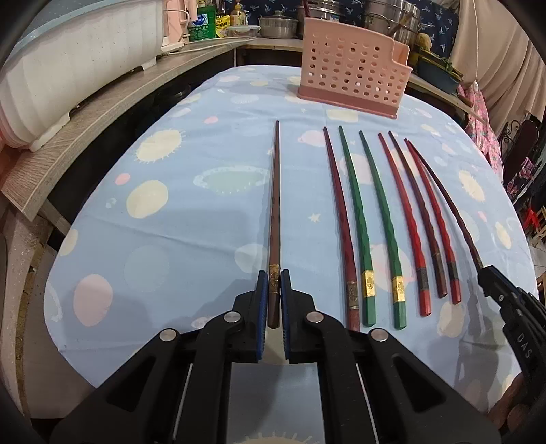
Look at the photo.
Query: In the actual world, the brown chopstick seen at (274,218) is how far from pixel (184,146) (mm)? Answer in a sentence.
Result: Pixel (184,146) lies at a distance from the brown chopstick seen at (274,218) of about 146mm.
Query: how far is pixel (154,219) from pixel (349,295) in real life
Report lengths in mm. Answer in a sentence.
Result: Pixel (154,219) lies at a distance from pixel (349,295) of about 166mm.
Query: Between pixel (232,97) and pixel (174,86), how far is it (mm)? Answer in a sentence.
Result: The real-world distance between pixel (174,86) and pixel (232,97) is approximately 336mm.
Query: How far from the camera would you say the brown chopstick seen at (274,218) is (mm)? Answer in a sentence.
Result: The depth of the brown chopstick seen at (274,218) is 162mm.
Query: Estimate the true distance between pixel (276,402) and pixel (419,241). Report lengths in mm. Answer in a sentence.
Result: A string stretched from pixel (276,402) to pixel (419,241) would measure 166mm.
Query: Who's closer to the camera, pixel (276,402) or pixel (232,97)? Answer in a sentence.
Result: Looking at pixel (276,402) and pixel (232,97), what sits nearer the lens is pixel (276,402).
Query: What distance separates pixel (174,86) from the camera (mm)? Answer in a sentence.
Result: In this image, the depth of pixel (174,86) is roughly 467mm.
Query: What's the camera depth reading for pixel (349,295) (mm)? Answer in a sentence.
Result: The range from the camera to pixel (349,295) is 129mm.
